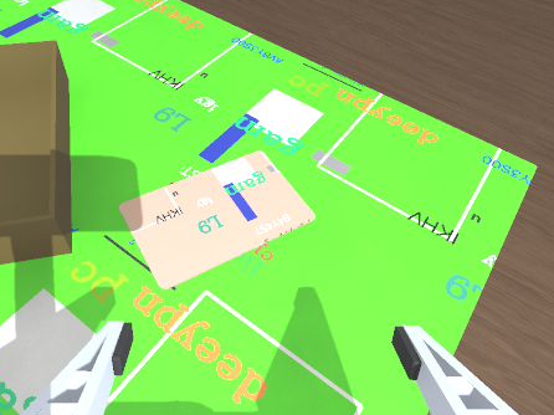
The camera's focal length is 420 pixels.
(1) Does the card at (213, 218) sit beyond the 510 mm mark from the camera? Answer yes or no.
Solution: No.
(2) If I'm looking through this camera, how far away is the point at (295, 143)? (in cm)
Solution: 24.8 cm.
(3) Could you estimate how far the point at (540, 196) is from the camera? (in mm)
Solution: 1154 mm.
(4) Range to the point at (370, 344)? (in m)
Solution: 0.181 m.
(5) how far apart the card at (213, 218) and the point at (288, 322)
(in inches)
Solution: 2.5 in.
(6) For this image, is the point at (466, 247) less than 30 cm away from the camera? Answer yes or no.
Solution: Yes.
